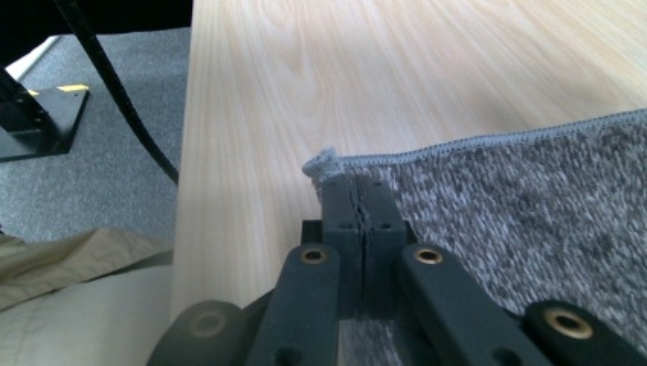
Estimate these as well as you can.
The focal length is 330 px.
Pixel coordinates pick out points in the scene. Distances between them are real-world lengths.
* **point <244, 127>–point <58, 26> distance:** 140 centimetres
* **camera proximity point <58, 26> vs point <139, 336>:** point <139, 336>
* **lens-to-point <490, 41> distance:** 24 centimetres
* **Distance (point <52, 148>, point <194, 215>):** 122 centimetres
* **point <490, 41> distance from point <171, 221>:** 89 centimetres
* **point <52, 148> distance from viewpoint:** 106 centimetres
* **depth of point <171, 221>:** 92 centimetres
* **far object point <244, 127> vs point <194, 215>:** point <244, 127>
